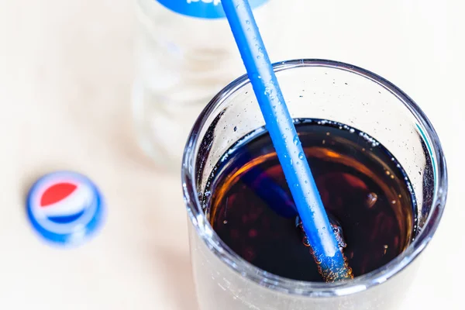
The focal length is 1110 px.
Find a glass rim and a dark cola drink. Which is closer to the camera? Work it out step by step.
Glass rim: pixel (300, 284), depth ≈ 30.6 cm
Dark cola drink: pixel (342, 192), depth ≈ 36.1 cm
Comparison: 30.6 < 36.1
Answer: glass rim
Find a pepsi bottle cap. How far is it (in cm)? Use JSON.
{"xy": [65, 208], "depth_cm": 40.7}
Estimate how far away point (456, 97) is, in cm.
44.0
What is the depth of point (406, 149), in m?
0.357
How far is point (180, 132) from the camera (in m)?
0.435
